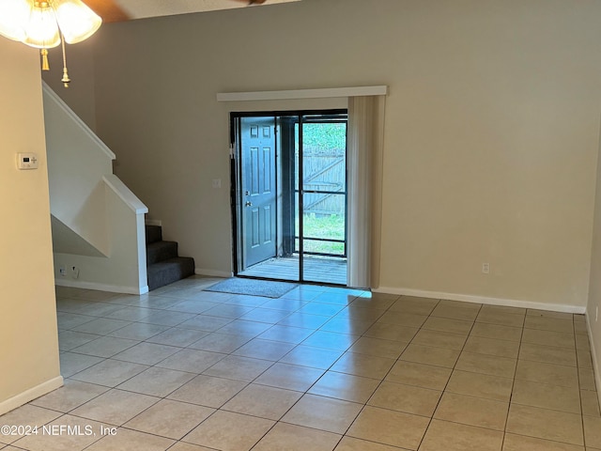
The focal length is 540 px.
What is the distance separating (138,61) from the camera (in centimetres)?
663

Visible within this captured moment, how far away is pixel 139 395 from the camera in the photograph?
3414 mm

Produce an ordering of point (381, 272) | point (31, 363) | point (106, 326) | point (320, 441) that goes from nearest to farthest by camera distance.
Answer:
point (320, 441) < point (31, 363) < point (106, 326) < point (381, 272)

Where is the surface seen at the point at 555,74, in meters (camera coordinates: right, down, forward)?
(2.29, -1.36, 4.89)

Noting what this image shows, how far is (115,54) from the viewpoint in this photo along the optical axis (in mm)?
6750

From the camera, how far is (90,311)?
205 inches

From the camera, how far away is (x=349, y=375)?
3.69 metres

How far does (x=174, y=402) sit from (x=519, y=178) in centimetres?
371

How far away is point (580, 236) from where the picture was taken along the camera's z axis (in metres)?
4.99

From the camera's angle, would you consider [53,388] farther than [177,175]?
No

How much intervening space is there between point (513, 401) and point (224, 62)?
184 inches

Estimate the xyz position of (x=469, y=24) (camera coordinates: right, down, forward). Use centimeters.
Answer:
(159, -189, 512)

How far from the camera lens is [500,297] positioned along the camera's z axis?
5352 millimetres

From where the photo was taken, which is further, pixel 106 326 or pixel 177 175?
pixel 177 175

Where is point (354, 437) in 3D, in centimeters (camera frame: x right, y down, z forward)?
(29, 113, 289)

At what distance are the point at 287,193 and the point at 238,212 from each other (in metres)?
0.65

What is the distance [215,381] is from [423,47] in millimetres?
3709

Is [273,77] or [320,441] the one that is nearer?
[320,441]

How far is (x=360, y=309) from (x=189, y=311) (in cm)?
164

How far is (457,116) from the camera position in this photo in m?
5.27

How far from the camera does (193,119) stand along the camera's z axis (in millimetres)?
6457

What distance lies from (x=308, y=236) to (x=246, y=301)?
115 cm

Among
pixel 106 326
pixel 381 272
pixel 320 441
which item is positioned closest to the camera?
pixel 320 441
